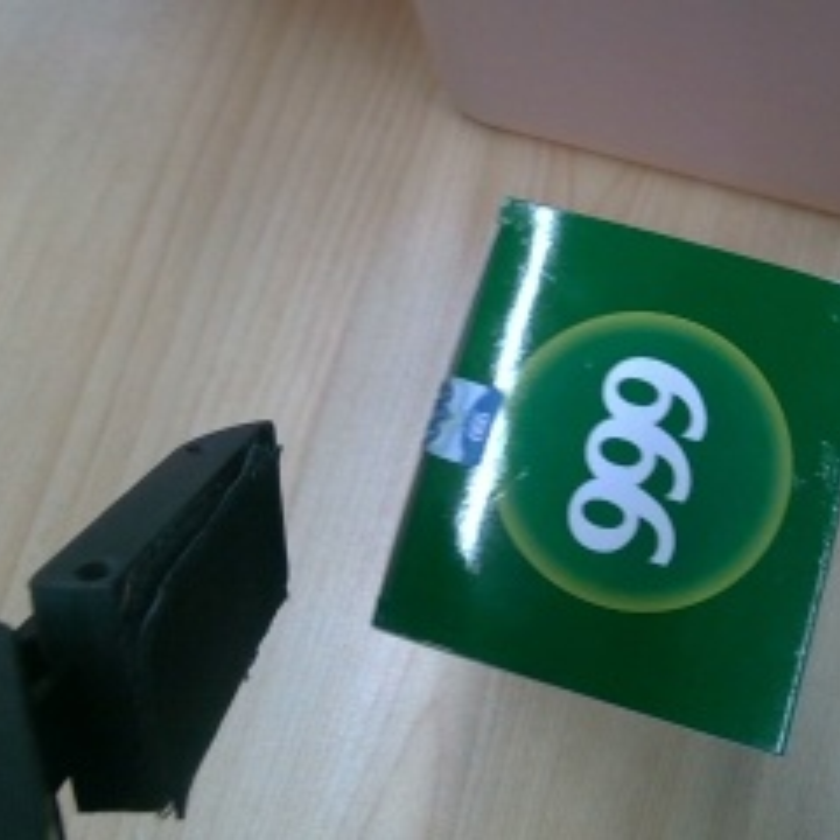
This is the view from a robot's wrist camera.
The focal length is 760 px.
Camera-to-green box near x=614, y=551 range in cm?

Along the camera's viewing axis, the green box near x=614, y=551 is 13.3 centimeters out.

How wide is the green box near x=614, y=551 where the fingers would close on it in cm?

The width across the green box near x=614, y=551 works out to 7.3 centimeters.

